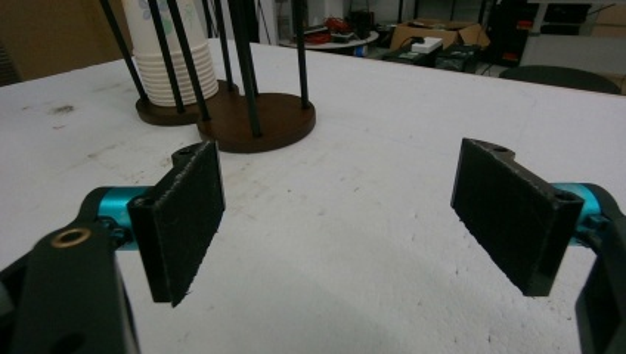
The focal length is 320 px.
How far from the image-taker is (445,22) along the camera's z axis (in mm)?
2360

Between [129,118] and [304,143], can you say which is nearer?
[304,143]

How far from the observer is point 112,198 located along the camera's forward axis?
0.257 ft

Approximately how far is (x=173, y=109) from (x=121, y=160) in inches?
3.05

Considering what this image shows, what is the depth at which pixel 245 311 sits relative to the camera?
0.470 feet

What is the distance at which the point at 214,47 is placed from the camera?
0.578 m

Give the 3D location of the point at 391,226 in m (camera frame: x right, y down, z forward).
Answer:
(0.045, 0.029, 0.183)

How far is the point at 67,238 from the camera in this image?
6.3 centimetres

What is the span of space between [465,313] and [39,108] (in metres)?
0.461

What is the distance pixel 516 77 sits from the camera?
39.18 inches

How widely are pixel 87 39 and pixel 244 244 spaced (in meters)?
1.426

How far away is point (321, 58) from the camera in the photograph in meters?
0.482

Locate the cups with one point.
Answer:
(177, 62)

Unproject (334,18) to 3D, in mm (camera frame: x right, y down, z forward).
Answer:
(181, -1327, 2682)

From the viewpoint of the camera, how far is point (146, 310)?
14.6 centimetres

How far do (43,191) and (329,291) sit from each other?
8.63 inches

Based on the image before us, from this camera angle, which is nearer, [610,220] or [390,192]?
[610,220]

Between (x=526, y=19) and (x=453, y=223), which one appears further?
(x=526, y=19)
